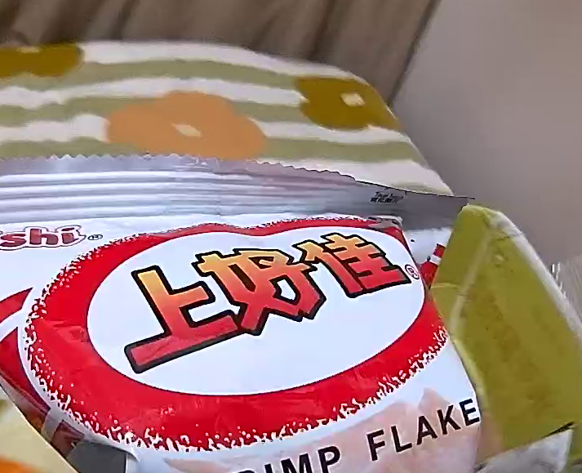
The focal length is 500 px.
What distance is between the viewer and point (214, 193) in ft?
0.344

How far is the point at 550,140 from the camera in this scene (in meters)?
0.919

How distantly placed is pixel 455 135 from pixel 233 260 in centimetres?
119.8

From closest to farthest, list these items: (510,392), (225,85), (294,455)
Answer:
(294,455) < (510,392) < (225,85)

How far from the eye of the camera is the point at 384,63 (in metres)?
1.346

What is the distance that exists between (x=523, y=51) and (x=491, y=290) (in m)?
0.805

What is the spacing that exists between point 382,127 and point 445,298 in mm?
750

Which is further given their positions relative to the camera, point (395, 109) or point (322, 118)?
point (395, 109)

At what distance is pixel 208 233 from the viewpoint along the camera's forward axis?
98 mm

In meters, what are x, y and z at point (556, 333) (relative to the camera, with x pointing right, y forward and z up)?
(0.200, 0.336, -0.066)

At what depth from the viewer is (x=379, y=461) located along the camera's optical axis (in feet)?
0.237

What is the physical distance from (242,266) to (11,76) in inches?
42.79

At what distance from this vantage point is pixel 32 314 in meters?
0.077

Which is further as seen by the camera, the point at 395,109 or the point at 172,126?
the point at 395,109

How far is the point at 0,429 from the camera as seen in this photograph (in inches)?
9.37

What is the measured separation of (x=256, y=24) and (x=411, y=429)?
4.399ft

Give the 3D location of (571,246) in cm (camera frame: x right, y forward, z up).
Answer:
(54.1, 86.8, 0.0)

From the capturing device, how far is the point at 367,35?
130.4 cm

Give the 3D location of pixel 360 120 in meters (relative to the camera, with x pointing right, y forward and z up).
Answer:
(0.156, 1.121, 0.267)

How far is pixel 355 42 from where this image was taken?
132.3 centimetres

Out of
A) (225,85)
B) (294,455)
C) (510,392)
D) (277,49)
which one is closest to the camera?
(294,455)
